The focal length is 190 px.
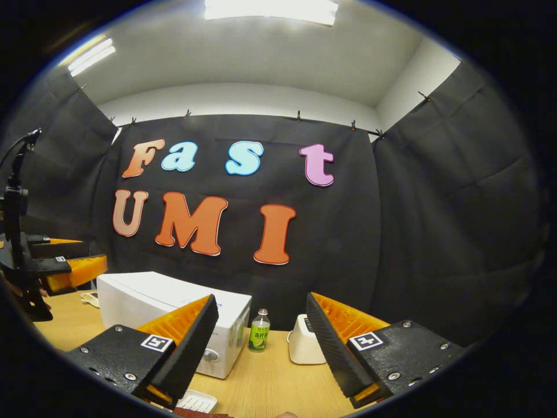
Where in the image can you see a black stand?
(14, 221)

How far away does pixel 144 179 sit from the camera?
0.870 metres

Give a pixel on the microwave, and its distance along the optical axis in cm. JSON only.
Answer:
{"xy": [161, 301], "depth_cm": 33.9}

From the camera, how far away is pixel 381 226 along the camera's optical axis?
875mm

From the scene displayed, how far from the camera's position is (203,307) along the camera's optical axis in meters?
0.116

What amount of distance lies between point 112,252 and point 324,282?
4.017 ft

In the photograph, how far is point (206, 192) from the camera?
87.4cm

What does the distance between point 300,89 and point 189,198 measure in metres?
1.951

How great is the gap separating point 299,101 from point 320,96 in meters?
0.348

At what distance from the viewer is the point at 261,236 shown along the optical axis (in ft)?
2.723

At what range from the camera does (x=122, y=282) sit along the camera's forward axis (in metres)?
0.360

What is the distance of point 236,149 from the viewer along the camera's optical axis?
37.40 inches

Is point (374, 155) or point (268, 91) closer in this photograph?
point (374, 155)

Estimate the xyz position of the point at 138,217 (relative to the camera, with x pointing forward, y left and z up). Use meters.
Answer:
(0.808, 0.769, -0.048)

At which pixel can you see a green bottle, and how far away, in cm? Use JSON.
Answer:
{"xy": [257, 337], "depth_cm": 49.0}

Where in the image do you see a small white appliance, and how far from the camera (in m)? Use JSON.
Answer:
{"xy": [305, 346], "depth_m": 0.394}

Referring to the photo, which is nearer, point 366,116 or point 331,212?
point 331,212

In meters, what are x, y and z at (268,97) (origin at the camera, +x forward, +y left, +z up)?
(1.645, 0.076, 1.367)

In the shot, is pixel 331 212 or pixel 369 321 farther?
pixel 331 212

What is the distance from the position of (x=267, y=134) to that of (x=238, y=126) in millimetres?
196

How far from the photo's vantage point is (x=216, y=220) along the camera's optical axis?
83.5 centimetres

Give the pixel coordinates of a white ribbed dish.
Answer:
[195,400]
